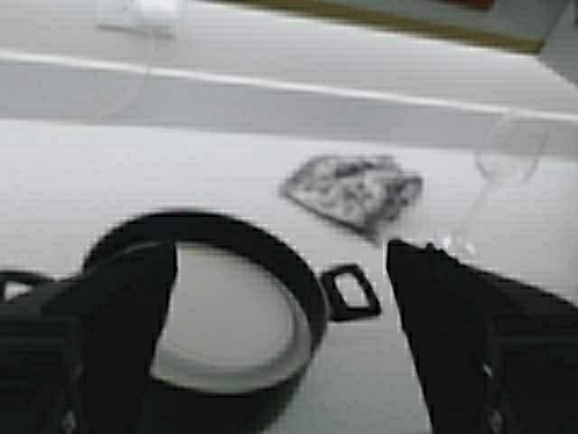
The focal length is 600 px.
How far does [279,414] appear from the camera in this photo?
0.517 meters

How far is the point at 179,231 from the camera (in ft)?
1.959

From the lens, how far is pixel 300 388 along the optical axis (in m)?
0.563

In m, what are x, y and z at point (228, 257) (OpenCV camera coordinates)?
(-0.067, 0.022, 0.615)

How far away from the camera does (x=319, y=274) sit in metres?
0.693

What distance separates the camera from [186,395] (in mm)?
457

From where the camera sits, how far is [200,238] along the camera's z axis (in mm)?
609

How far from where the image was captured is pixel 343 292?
0.681 m

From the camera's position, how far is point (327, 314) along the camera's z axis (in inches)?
22.05

